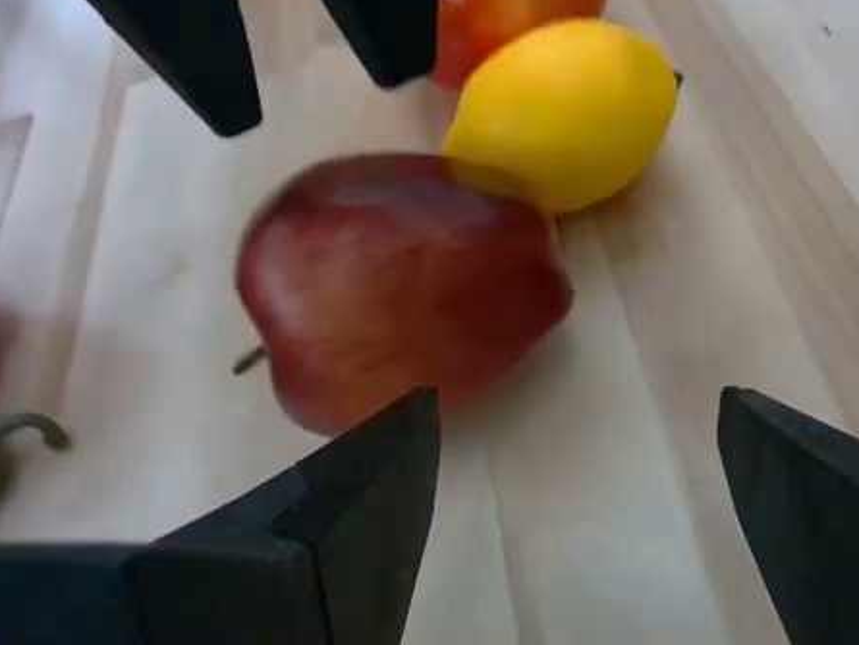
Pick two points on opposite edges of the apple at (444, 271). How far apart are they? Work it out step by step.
True size ≈ 7.0 cm
Opposite edges: (254, 324), (556, 241)
Apparent size = √((556 − 254)² + (324 − 241)²) = 313 px
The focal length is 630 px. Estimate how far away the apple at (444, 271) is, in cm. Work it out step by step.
Depth = focal length × true size / apparent size = 630 × 7.0 / 313 = 14.1 cm
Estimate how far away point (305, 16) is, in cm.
27.7
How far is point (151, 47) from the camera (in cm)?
14.5
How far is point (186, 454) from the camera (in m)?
0.181
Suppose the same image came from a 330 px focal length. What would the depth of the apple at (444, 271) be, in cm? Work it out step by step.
Depth = focal length × true size / apparent size = 330 × 7.0 / 313 = 7.4 cm
